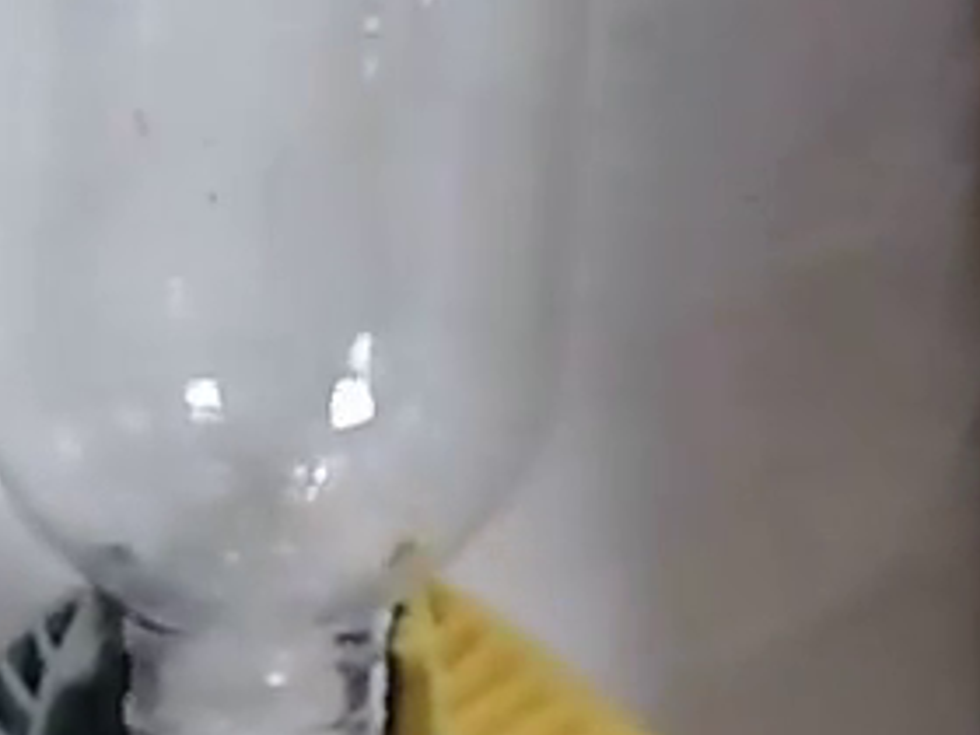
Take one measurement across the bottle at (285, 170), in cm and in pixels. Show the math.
Real size ≈ 5.1 cm
Opposite edges: (14, 156), (570, 186)
Size in the image = √((570 − 14)² + (186 − 156)²) = 557 px
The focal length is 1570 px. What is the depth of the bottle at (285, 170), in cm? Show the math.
Distance from the camera = focal length × real size ÷ size in the image = 1570 × 5.1 ÷ 557 = 14.4 cm
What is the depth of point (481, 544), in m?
0.149
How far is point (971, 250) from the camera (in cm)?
14.6
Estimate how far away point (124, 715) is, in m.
0.126
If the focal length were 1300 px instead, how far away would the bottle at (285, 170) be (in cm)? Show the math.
Distance from the camera = focal length × real size ÷ size in the image = 1300 × 5.1 ÷ 557 = 11.9 cm
